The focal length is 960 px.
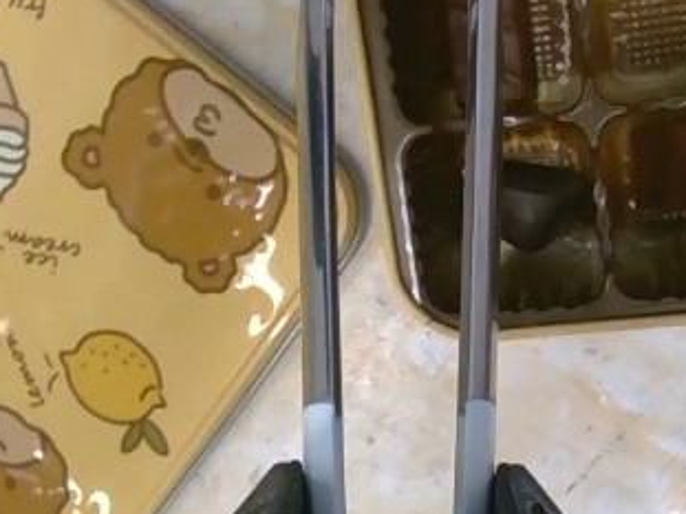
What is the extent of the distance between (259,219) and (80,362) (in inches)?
2.92

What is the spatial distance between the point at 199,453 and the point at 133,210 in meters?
0.075

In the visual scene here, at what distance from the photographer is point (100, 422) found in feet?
0.969

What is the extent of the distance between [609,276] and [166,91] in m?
0.133

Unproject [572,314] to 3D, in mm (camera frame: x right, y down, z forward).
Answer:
(52, 13, 211)

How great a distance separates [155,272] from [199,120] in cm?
4.6

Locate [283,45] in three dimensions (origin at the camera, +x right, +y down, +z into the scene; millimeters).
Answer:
(-16, -58, 277)

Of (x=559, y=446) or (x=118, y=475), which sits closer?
(x=559, y=446)

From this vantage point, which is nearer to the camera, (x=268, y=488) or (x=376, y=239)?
(x=268, y=488)

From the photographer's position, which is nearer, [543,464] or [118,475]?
[543,464]

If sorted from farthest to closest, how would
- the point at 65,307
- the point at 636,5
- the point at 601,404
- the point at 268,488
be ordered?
the point at 65,307, the point at 601,404, the point at 636,5, the point at 268,488

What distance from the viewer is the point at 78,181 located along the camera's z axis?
28.5 cm

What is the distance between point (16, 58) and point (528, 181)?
6.01 inches

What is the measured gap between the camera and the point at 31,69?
28.3 cm

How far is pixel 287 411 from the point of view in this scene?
0.294 metres

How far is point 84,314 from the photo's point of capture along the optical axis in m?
0.291

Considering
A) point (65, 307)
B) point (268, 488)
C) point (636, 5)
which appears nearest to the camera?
point (268, 488)

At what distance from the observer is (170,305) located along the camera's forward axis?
283 millimetres

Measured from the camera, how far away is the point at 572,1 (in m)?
0.215

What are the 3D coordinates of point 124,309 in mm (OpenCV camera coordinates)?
(-63, 16, 287)

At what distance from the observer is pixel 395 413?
0.285m

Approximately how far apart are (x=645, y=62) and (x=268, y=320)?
0.124 metres

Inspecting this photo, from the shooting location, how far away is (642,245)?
213 mm
